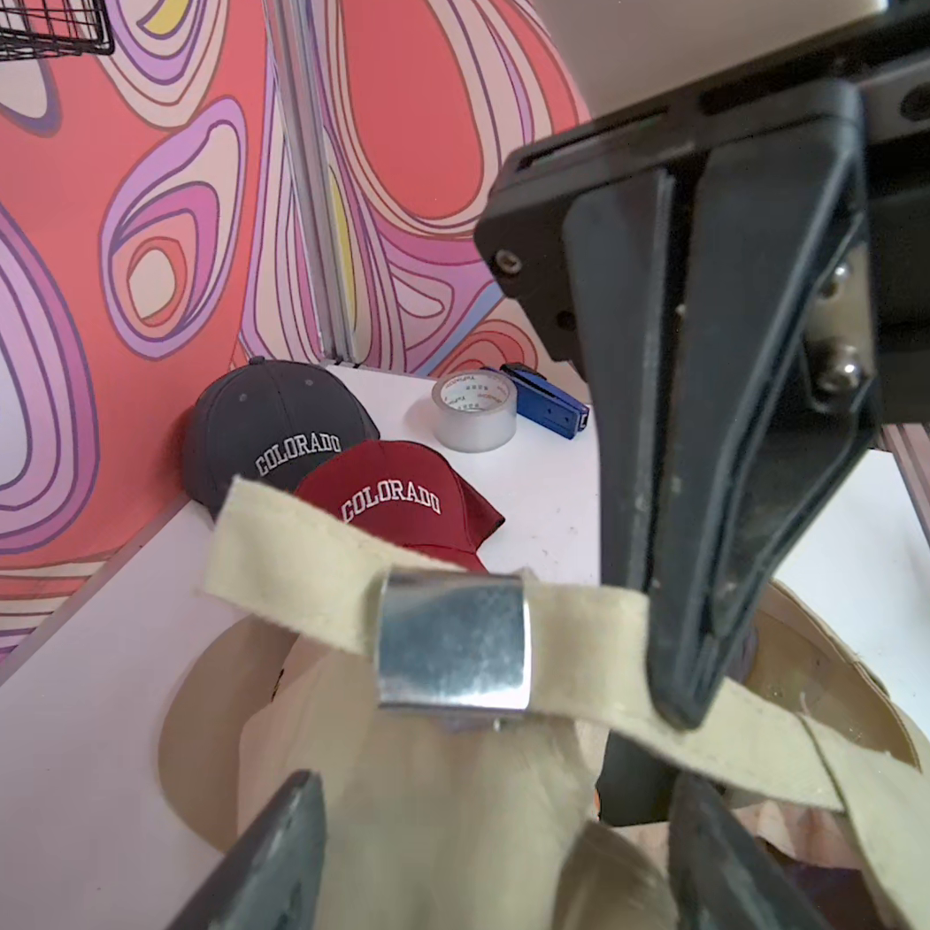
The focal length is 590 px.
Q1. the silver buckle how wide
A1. About 22 mm.

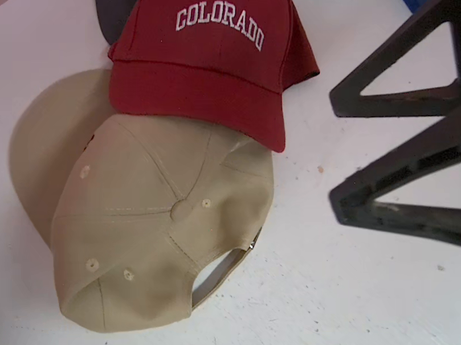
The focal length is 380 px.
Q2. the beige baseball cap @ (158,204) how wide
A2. About 151 mm.

